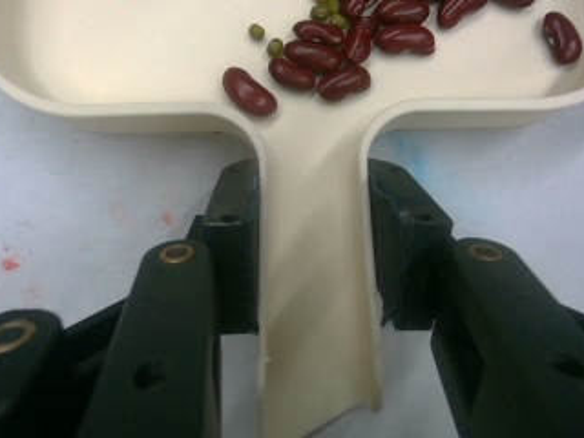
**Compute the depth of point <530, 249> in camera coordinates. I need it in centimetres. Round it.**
11 centimetres

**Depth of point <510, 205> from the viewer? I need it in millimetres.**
111 millimetres

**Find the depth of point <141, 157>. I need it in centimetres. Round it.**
12 centimetres

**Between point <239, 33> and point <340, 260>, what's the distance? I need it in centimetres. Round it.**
7 centimetres

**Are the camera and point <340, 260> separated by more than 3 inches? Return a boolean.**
True

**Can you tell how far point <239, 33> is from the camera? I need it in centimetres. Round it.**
11 centimetres

